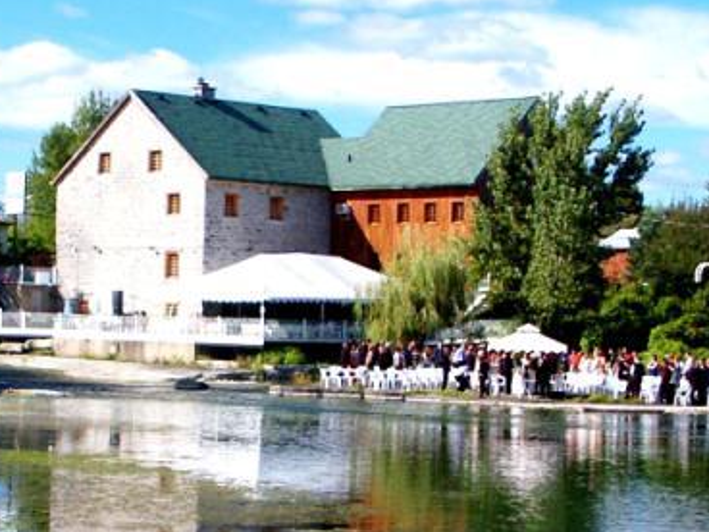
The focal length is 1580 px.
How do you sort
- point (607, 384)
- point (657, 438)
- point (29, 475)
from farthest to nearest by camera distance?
point (607, 384) > point (657, 438) > point (29, 475)

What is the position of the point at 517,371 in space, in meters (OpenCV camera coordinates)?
(4.21, 2.73, 41.86)

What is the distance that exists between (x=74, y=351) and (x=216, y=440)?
26412mm

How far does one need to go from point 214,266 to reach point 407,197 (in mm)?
8056

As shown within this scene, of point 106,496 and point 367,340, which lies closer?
point 106,496

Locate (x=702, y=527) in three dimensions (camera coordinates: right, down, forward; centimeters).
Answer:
(400, 301, 1881)

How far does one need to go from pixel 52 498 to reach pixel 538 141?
36899 millimetres

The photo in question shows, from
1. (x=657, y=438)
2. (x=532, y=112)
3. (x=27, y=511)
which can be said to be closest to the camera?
(x=27, y=511)

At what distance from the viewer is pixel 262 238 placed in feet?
195

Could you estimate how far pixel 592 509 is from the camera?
1984 centimetres

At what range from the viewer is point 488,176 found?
58257 millimetres

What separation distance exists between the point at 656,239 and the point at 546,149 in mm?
16410

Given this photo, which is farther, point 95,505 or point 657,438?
point 657,438

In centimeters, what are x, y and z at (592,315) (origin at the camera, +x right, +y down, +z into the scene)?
(742, 153, 5052)

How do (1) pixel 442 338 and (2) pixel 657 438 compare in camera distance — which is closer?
(2) pixel 657 438

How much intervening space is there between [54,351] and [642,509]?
3628 centimetres

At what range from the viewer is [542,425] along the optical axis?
33950 mm

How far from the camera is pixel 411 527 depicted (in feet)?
58.4

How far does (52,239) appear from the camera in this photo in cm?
7613

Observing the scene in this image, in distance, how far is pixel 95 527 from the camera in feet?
54.9

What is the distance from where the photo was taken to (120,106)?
5962 centimetres

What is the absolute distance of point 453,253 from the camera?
1942 inches

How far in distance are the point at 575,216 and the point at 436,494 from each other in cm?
3105
